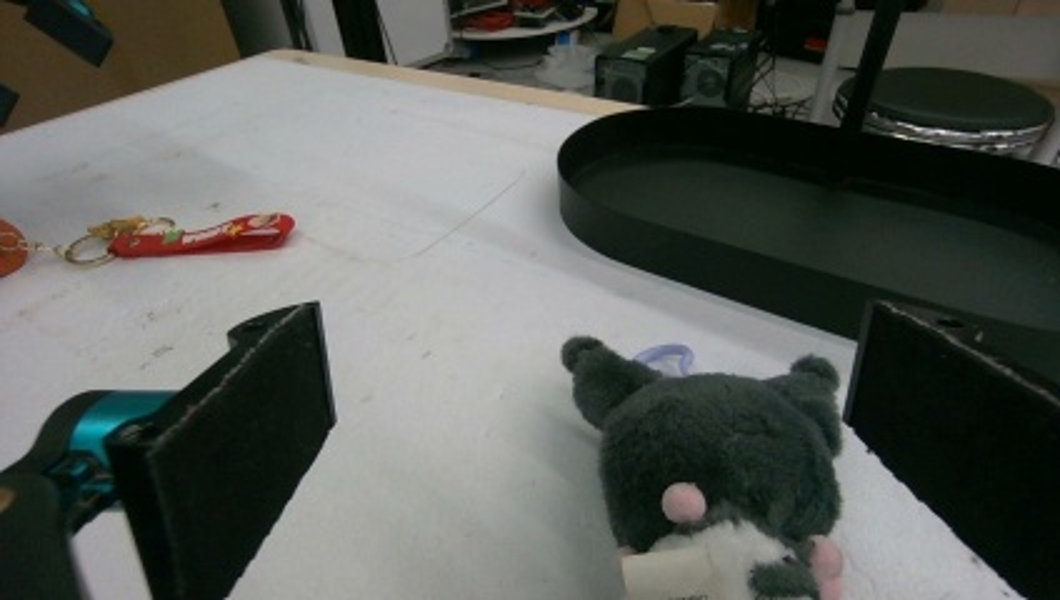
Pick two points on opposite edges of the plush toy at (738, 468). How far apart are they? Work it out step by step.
Actual span ≈ 6.0 cm
Endpoints: (601, 468), (833, 468)
Span in the image = 833 - 601 = 232 px
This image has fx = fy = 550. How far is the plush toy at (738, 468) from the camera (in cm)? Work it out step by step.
Depth = focal length · actual span / span in the image = 550 · 6.0 / 232 = 14.2 cm
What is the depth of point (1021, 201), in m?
0.29
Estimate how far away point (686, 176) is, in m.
0.35
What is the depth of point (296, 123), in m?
0.47
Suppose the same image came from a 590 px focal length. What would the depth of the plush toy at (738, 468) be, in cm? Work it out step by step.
Depth = focal length · actual span / span in the image = 590 · 6.0 / 232 = 15.3 cm
